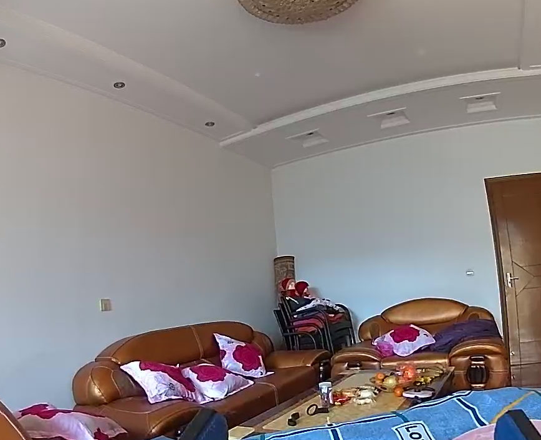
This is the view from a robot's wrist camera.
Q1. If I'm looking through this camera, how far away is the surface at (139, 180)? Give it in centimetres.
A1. about 327 cm

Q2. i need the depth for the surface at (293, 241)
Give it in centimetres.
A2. about 480 cm

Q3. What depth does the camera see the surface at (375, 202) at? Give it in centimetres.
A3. about 439 cm

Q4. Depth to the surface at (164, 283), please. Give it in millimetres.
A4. about 3238 mm

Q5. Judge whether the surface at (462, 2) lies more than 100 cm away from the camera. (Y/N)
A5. Y

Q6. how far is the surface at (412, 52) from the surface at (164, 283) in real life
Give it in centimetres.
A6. about 285 cm

